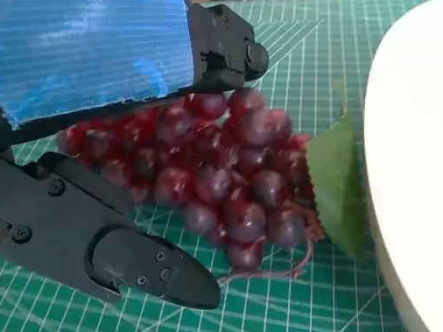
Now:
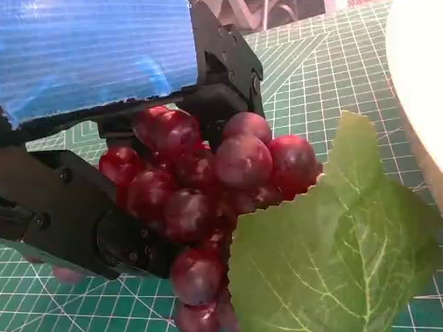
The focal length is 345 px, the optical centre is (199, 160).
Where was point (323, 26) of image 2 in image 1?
[316, 12]
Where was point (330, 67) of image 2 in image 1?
[314, 61]
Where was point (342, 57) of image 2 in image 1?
[327, 53]
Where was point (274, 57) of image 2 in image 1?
[266, 36]
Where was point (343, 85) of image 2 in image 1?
[323, 85]
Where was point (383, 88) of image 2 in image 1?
[356, 96]
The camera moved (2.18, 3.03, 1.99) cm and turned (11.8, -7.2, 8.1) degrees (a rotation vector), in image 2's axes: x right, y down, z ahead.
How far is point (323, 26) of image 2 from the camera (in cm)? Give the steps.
Match in image 1: (316, 12)
Lens distortion: small
With the camera's turn undone = (316, 12) rotated by (-11.8, 7.2, -8.1) degrees = (339, 68)
Shift in y = 68 - 26 = 42 px
Pixels from centre = 68 - 160 = -92 px
Depth = (focal length · move down - pixels from centre · move ahead) / shift = (345 · 3.03 - (-92) · 1.99) / 42 = (1045.35 - (-183.08)) / 42 = 1228.43 / 42 = 29.2 cm
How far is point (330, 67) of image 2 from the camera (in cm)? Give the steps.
Match in image 1: (314, 61)
Lens distortion: small
With the camera's turn undone = (314, 61) rotated by (-11.8, 7.2, -8.1) degrees = (348, 113)
Shift in y = 113 - 67 = 46 px
Pixels from centre = 113 - 160 = -47 px
Depth = (focal length · move down - pixels from centre · move ahead) / shift = (345 · 3.03 - (-47) · 1.99) / 46 = (1045.35 - (-93.53)) / 46 = 1138.88 / 46 = 24.8 cm
